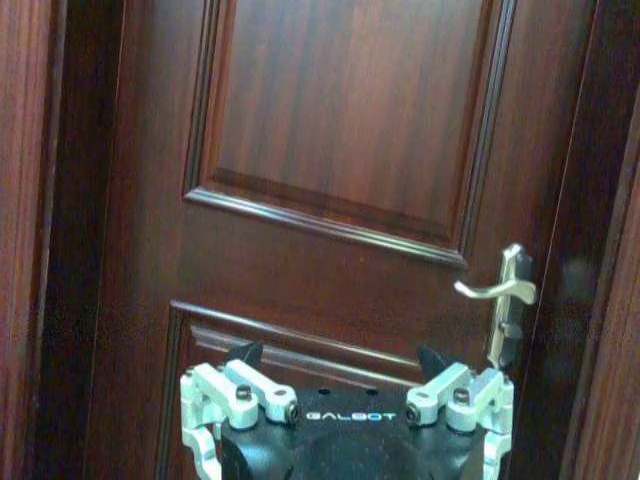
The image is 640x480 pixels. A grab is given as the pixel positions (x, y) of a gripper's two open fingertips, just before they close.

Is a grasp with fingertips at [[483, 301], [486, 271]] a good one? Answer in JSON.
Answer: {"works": true}

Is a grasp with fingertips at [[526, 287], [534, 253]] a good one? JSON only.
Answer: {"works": false, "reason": "finger_hits_object"}

